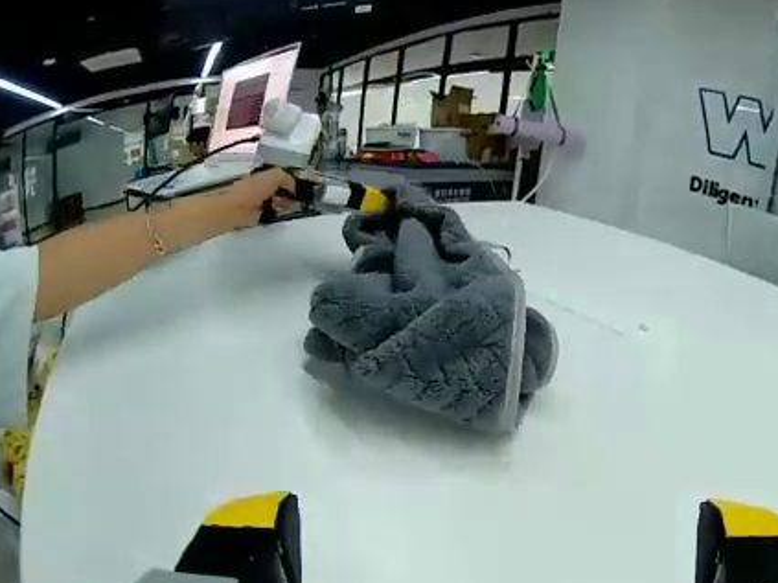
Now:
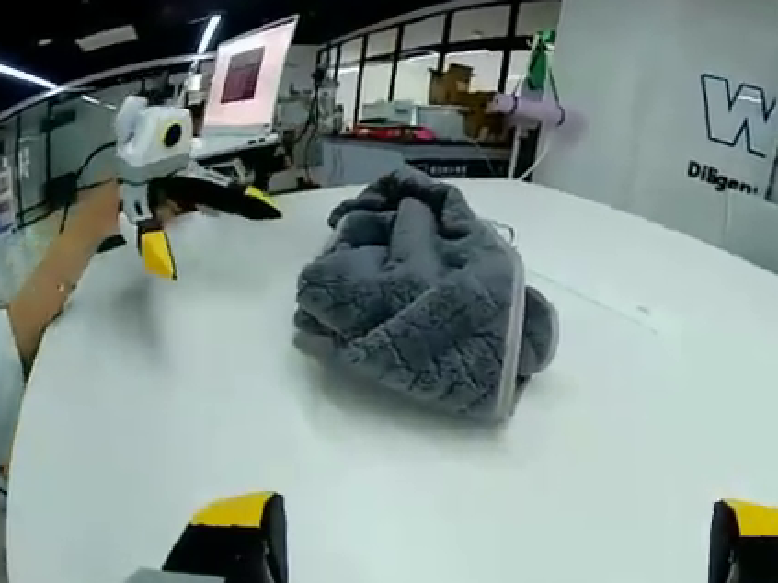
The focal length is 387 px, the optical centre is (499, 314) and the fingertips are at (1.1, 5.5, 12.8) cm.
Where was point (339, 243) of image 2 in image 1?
[348, 270]
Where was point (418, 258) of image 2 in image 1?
[423, 277]
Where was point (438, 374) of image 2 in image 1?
[446, 382]
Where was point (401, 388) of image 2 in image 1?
[410, 398]
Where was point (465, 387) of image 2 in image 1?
[472, 395]
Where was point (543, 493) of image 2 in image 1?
[544, 503]
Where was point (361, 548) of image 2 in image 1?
[368, 554]
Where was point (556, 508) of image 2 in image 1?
[556, 517]
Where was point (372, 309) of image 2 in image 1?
[382, 324]
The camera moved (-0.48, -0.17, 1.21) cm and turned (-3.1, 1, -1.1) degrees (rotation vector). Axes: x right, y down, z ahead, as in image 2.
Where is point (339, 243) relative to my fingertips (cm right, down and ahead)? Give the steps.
Same point in image 1: (348, 270)
Lens distortion: small
Corrected for the turn = (348, 270) rotated by (3.1, -1, 1.1) degrees = (340, 245)
Parallax in y = 245 - 243 = 2 px, too small to triangulate
Depth by eye ~ 30.2 cm
Right of the camera ~ -13.5 cm
Down from the camera ~ -5.9 cm
From the fingertips = (right, down, depth) - fingertips = (-13.5, -5.9, 30.2) - (1.1, 5.5, 12.8) = (-14.6, -11.4, 17.4) cm
Between the fingers? no
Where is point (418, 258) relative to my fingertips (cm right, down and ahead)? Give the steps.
Same point in image 1: (423, 277)
Lens distortion: small
Corrected for the turn = (423, 277) rotated by (3.1, -1, 1.1) degrees = (416, 254)
Parallax in y = 254 - 258 = -4 px, too small to triangulate
Depth by eye ~ 24.2 cm
Right of the camera ~ -5.2 cm
Down from the camera ~ -3.6 cm
From the fingertips = (right, down, depth) - fingertips = (-5.2, -3.6, 24.2) - (1.1, 5.5, 12.8) = (-6.3, -9.1, 11.4) cm
Between the fingers? no
